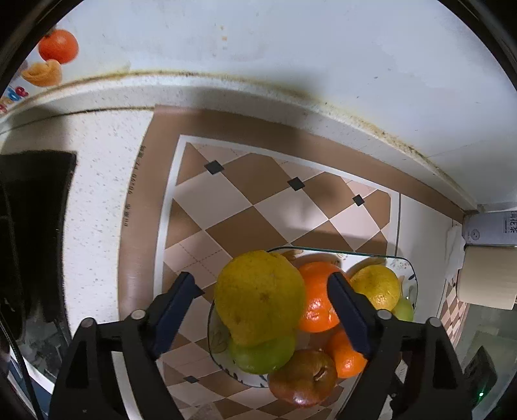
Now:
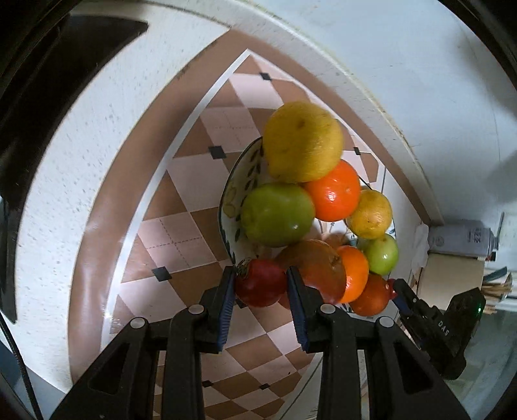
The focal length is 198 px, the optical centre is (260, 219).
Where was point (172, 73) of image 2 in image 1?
[118, 218]
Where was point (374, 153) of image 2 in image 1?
[383, 186]
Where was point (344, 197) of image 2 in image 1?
[329, 317]
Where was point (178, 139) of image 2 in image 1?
[157, 290]
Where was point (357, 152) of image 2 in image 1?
[359, 202]
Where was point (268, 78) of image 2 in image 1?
[218, 167]
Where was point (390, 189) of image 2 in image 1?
[409, 217]
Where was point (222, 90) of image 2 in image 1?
[171, 219]
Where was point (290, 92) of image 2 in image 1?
[252, 170]
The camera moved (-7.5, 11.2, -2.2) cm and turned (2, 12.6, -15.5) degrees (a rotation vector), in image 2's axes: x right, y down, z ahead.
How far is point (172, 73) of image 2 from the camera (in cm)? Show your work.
Match in image 1: (118, 218)
Lens distortion: too large to triangulate
Depth by eye ≈ 14.7 cm
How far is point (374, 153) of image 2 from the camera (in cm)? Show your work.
Match in image 1: (383, 186)
Lens distortion: too large to triangulate
Depth by eye ≈ 27.8 cm
